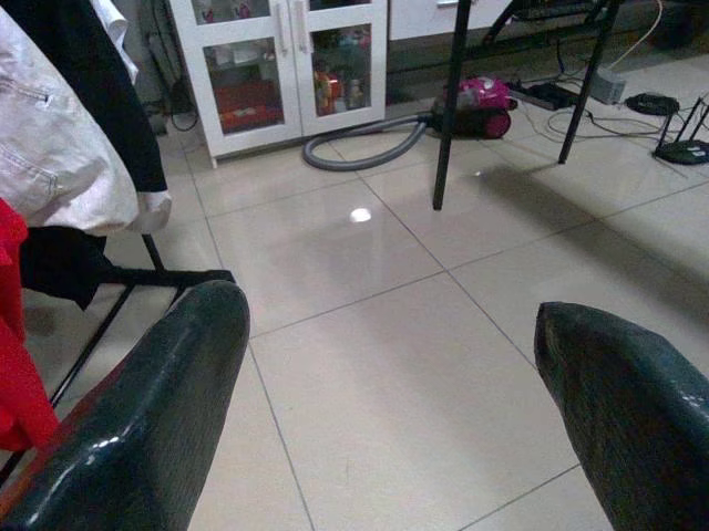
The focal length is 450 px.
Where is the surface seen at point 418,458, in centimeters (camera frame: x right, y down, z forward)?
(10.9, 35.0, 81.4)

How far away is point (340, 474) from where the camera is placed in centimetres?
79.8

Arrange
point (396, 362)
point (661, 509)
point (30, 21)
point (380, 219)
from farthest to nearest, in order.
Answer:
point (380, 219), point (396, 362), point (30, 21), point (661, 509)

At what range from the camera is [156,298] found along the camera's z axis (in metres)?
1.119

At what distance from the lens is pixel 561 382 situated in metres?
0.090

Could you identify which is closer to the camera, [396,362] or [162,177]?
[162,177]

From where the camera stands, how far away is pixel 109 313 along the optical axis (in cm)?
107.4

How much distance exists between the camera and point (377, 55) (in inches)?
62.05

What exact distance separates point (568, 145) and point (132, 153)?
1.338 meters

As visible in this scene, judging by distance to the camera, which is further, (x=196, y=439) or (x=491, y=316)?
(x=491, y=316)

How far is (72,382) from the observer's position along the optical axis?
36.79 inches

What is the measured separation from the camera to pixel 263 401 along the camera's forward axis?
905 millimetres

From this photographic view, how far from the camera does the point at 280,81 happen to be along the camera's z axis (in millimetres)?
1500

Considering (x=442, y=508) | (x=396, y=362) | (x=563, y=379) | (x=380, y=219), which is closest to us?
(x=563, y=379)

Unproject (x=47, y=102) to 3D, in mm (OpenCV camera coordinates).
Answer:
(-367, -191, 538)

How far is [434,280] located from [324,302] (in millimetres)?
283

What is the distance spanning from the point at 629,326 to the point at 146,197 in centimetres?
85.0

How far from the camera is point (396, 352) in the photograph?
982 mm

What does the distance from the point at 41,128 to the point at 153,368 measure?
621 millimetres

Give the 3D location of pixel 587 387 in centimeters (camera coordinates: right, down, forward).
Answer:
(4.0, 2.2, 7.9)

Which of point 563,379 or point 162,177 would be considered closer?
point 563,379

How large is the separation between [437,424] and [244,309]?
0.835 meters

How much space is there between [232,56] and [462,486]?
1.331 m
